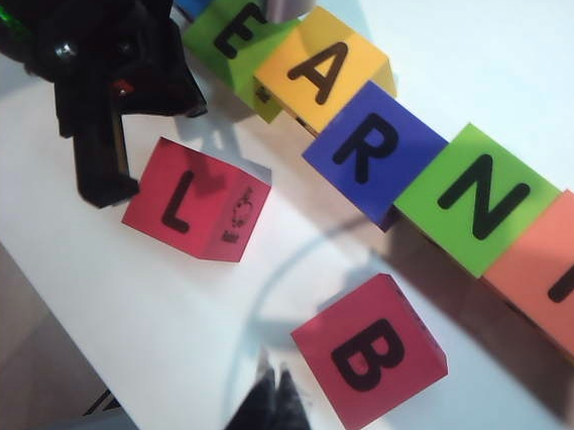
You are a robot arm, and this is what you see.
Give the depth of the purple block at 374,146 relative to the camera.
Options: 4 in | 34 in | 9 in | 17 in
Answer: 9 in
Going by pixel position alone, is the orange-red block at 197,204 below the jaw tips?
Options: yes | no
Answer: no
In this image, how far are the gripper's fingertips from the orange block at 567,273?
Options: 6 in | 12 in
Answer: 6 in
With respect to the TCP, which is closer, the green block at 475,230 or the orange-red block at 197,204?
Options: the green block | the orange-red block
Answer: the green block
